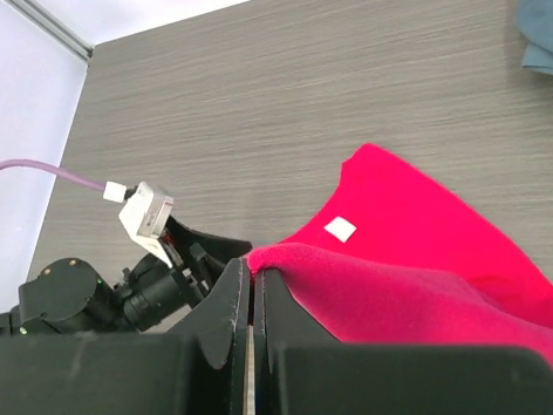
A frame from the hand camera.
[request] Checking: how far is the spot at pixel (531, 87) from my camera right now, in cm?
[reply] 56.6
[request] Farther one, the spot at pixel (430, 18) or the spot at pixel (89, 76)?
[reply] spot at pixel (89, 76)
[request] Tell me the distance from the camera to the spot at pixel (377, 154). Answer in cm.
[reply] 61.9
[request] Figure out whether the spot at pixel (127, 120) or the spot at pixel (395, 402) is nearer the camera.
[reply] spot at pixel (395, 402)
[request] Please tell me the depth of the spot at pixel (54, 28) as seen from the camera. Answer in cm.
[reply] 99.3
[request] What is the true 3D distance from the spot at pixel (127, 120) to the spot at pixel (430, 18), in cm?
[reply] 56.9
